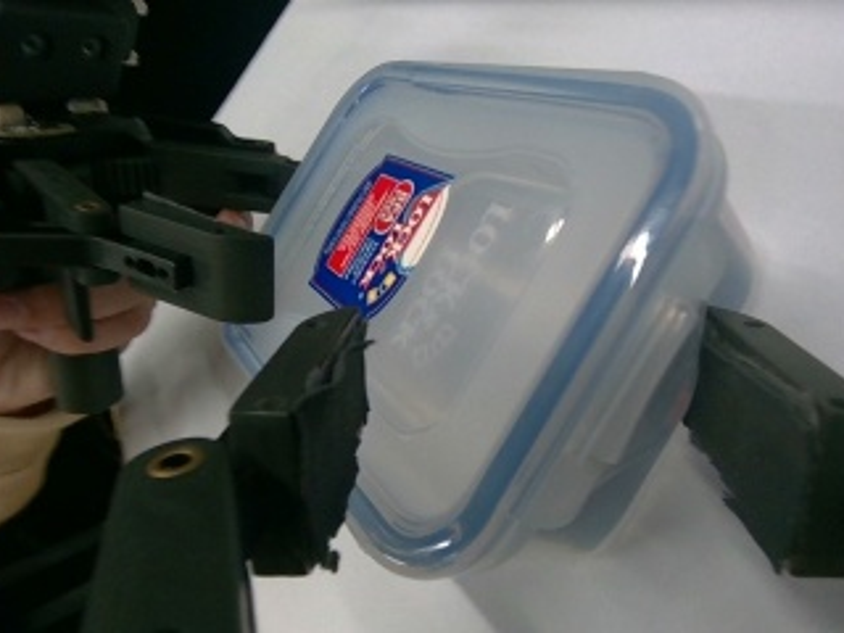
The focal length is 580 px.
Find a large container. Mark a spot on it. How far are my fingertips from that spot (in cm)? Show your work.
Where the fingertips would meet: at (524, 349), depth ≈ 11.2 cm
Large container: at (502, 212), depth ≈ 10.6 cm
Ahead = object depth - fingertip depth = 10.6 - 11.2 = -0.6 cm
Right of the fingertips ≈ -0.5 cm
Down from the fingertips ≈ -2.6 cm
Total distance = sqrt(ahead^2 + right^2 + down^2) = sqrt((-0.6)^2 + (-0.5)^2 + (-2.6)^2) = 2.7 cm
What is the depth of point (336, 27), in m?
0.344
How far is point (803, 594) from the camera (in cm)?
9.7
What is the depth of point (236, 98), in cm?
41.4
